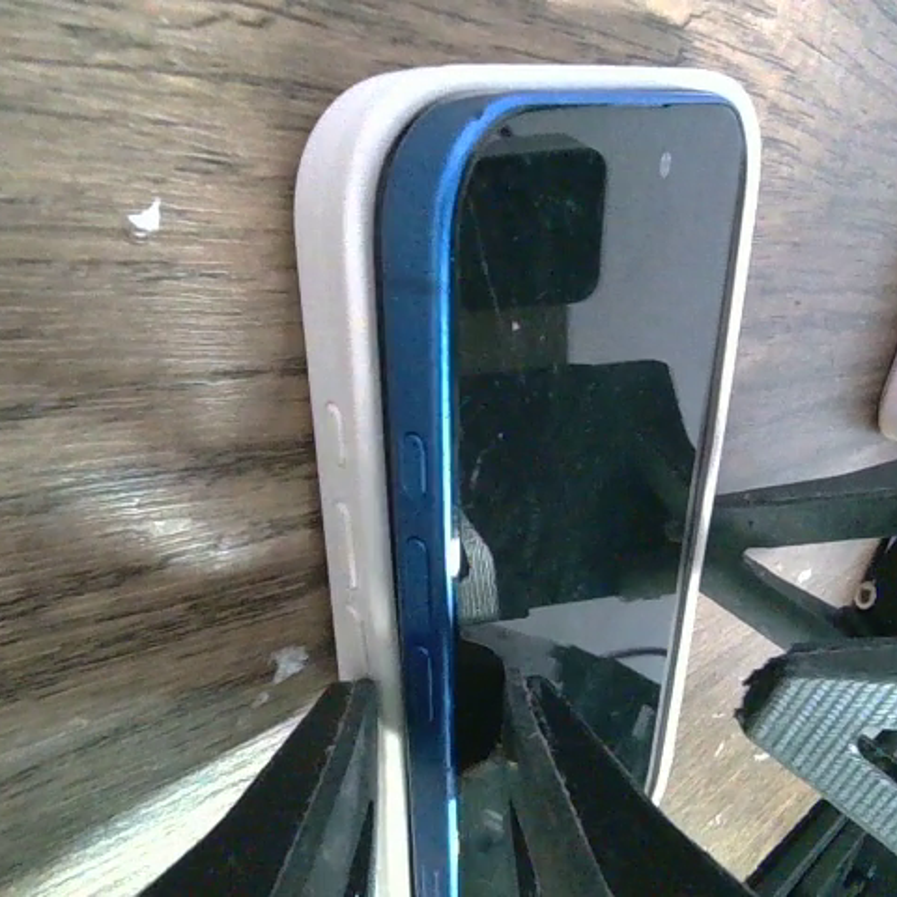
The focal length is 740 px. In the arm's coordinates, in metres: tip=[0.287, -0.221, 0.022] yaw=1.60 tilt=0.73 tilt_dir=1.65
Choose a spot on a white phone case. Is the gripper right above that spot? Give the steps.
White phone case: pixel (350, 141)
Where the gripper would land: (440, 721)
Gap right in the picture ≈ -0.005 m
Gap up in the picture ≈ 0.070 m
Picture right, in the arm's axes = (cos(yaw), sin(yaw)) = (cos(1.60), sin(1.60)) = (-0.029, 1.000)
Picture up, in the arm's axes = (-sin(yaw), cos(yaw)) = (-1.000, -0.029)
Move = gap right × picture right + gap up × picture up = -0.005 × (-0.029, 1.000) + 0.070 × (-1.000, -0.029) = (-0.070, -0.007) m
Target = tip + move = (0.287, -0.221) + (-0.070, -0.007) = (0.217, -0.228) m
Distance to move = √((-0.070)² + (-0.007)²) = 0.070 m
Lined up (within 0.02 m)? 0.070 ≥ 0.02, so no
